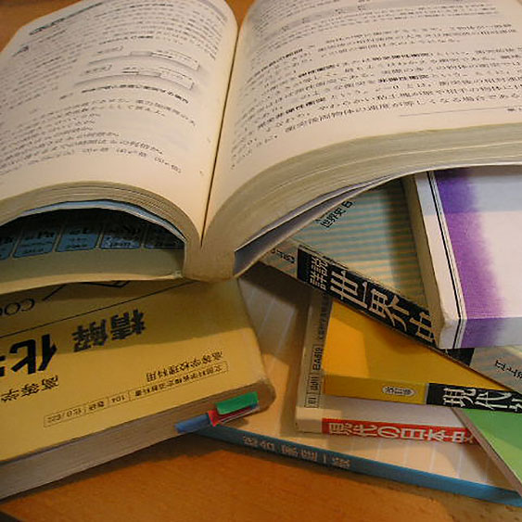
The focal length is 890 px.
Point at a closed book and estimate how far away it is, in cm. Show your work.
Location: (356, 408)
Edges: (302, 365), (473, 441)
Apparent span = √((473 − 302)² + (441 − 365)²) = 187 px
Real span ≈ 9.3 cm
Distance = focal length × real span ÷ apparent span = 890 × 9.3 ÷ 187 = 44.3 cm
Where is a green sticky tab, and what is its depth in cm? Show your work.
Location: (237, 403)
Edges: (215, 409), (258, 396)
Apparent span = √((258 − 215)² + (409 − 396)²) = 45 px
Real span ≈ 2.2 cm
Distance = focal length × real span ÷ apparent span = 890 × 2.2 ÷ 45 = 43.5 cm
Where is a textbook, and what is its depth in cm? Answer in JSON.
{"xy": [401, 368], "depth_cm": 43.2}
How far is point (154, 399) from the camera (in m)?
0.431
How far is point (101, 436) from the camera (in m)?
0.424
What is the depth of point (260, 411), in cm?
45.2
